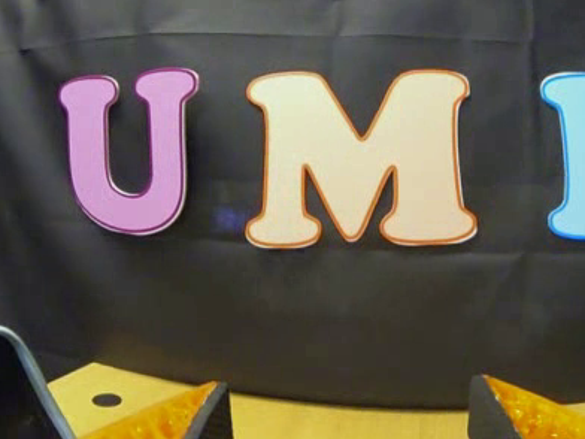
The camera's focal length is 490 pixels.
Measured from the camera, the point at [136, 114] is 33 in away.
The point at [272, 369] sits 33 in from the camera.
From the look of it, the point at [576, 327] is 29 in from the camera.
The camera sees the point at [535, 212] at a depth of 29 in.
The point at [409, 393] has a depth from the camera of 31 in.
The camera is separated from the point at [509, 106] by 29 in.
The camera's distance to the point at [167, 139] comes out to 32 in.
